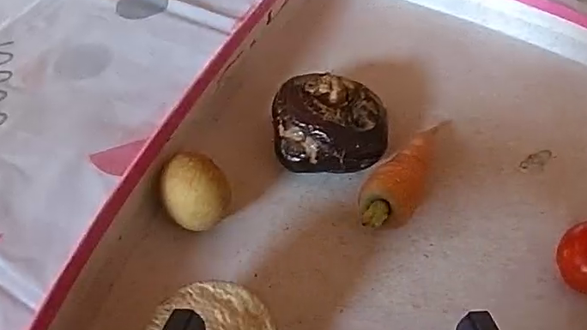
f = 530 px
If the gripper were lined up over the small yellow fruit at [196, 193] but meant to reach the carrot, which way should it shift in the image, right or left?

right

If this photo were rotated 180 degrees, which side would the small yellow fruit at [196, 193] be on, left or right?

right

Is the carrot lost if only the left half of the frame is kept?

yes

